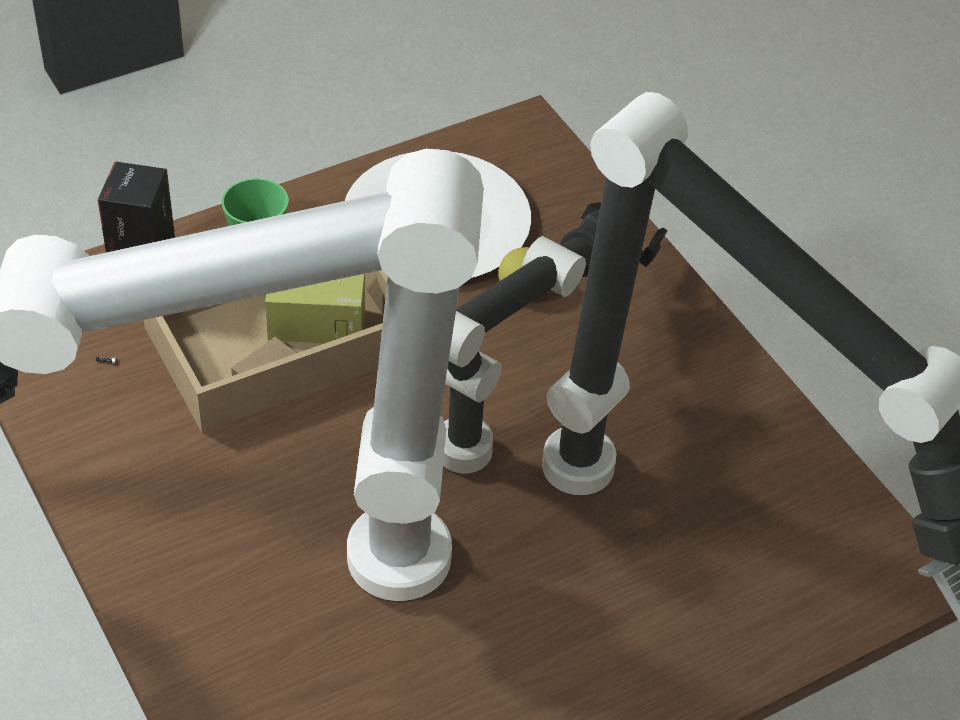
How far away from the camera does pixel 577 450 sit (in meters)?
2.175

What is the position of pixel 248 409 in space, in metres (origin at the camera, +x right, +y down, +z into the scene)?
(-0.291, 0.062, 2.265)

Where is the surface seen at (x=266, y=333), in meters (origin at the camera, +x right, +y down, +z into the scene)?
(-0.281, -0.035, 2.365)

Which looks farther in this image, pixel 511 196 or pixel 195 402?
pixel 511 196

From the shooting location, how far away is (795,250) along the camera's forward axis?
180.5 centimetres

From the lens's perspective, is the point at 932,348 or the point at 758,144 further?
the point at 758,144

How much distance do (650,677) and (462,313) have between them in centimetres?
46.6

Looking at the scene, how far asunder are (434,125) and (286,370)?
187.4 cm

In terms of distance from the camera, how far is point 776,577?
2144 mm

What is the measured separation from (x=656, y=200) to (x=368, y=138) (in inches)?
25.76

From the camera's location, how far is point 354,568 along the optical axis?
2093 mm

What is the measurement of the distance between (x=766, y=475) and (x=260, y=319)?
0.691 metres

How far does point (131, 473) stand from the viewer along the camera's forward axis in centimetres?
220.6

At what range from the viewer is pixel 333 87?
161.76 inches

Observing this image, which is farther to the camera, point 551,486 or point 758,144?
point 758,144

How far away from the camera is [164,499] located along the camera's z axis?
2182mm

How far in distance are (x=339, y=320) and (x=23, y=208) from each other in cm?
169.8

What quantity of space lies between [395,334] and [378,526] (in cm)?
32.5

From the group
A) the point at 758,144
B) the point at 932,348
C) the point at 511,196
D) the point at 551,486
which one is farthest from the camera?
the point at 758,144

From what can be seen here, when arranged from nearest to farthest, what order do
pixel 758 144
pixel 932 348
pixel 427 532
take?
pixel 932 348, pixel 427 532, pixel 758 144

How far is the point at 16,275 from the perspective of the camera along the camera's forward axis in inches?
68.98

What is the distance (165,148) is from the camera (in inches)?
155.44

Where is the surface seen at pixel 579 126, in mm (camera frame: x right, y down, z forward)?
(224, -526, 4056)
